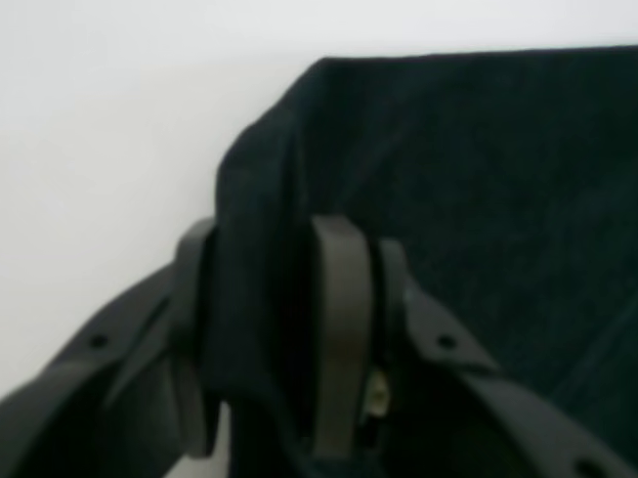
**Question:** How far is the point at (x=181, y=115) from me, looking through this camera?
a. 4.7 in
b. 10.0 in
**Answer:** a. 4.7 in

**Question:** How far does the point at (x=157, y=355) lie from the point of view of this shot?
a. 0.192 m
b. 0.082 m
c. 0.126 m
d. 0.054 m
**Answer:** b. 0.082 m

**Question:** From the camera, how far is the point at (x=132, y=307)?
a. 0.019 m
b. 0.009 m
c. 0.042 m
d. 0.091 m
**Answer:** d. 0.091 m

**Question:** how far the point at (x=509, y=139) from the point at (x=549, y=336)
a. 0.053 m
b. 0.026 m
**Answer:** a. 0.053 m

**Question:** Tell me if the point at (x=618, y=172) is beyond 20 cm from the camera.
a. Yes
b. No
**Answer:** b. No

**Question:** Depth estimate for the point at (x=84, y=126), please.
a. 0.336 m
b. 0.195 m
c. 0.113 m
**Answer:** c. 0.113 m

